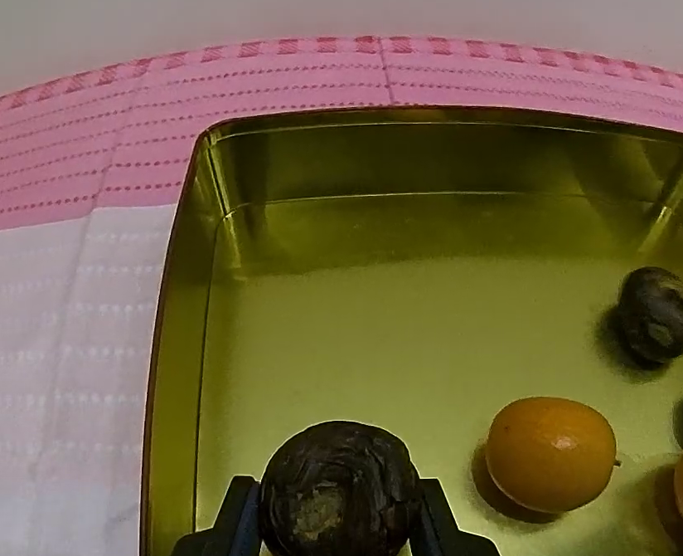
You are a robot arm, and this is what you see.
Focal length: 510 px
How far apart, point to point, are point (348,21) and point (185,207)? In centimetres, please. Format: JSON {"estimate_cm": 22.3}
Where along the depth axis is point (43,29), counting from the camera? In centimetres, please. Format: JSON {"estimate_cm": 29.3}
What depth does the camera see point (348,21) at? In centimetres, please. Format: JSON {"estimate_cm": 31.7}
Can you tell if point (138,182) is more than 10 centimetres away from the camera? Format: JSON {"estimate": true}
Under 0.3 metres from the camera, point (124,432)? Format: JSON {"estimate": true}
